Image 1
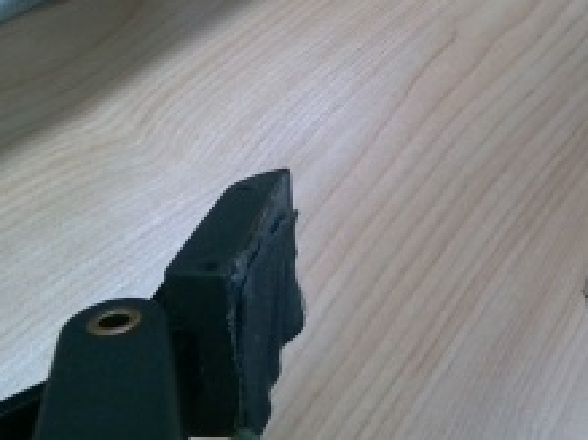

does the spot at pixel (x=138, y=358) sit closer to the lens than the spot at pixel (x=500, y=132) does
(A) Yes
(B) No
A
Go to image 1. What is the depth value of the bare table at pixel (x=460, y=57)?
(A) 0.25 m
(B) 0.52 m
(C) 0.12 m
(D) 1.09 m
A
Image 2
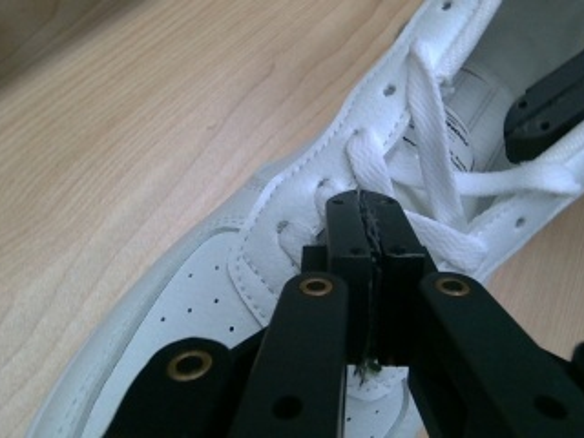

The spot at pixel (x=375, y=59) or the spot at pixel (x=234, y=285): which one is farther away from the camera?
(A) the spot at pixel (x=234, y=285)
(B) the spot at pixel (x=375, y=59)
B
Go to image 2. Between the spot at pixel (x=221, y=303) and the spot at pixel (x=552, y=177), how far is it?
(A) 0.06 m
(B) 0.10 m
B
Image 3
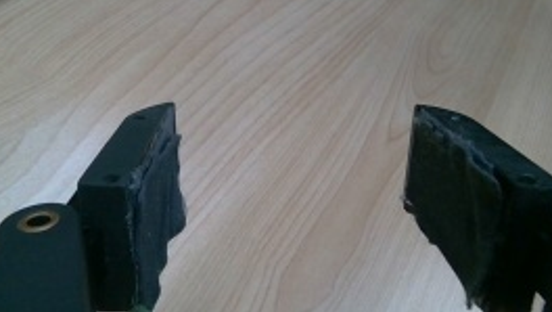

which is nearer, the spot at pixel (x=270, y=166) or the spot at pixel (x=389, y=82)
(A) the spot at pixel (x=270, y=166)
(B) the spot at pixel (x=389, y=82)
A
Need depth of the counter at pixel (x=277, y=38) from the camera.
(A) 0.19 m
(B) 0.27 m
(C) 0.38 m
B
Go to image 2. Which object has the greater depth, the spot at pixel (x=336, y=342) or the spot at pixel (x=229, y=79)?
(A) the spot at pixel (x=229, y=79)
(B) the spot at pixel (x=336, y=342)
A
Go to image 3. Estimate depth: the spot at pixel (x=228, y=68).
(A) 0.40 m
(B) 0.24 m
B
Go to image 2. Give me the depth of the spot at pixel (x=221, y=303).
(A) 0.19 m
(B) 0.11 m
B
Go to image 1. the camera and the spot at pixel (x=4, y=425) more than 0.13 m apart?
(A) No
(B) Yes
A
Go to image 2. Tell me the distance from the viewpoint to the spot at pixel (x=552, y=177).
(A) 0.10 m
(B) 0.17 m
A
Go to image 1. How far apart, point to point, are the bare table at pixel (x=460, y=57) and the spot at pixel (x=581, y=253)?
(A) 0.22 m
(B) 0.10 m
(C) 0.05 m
B
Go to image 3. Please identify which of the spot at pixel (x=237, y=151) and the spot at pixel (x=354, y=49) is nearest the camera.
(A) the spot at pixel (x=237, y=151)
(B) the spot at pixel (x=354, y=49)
A
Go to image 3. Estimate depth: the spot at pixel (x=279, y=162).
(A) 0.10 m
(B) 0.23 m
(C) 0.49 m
B
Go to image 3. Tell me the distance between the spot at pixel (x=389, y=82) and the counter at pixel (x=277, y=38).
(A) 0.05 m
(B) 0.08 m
B
